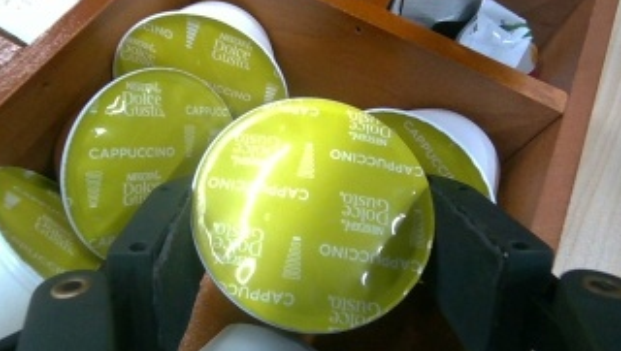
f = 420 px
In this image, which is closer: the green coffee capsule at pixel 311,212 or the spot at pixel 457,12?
The green coffee capsule at pixel 311,212.
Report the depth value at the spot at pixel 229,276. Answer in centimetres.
8.1 centimetres.
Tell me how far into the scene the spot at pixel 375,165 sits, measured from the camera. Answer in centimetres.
8.8 centimetres.
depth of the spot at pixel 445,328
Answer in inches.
4.4 inches.
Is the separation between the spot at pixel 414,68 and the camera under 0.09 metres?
No.
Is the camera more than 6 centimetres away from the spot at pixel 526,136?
Yes.
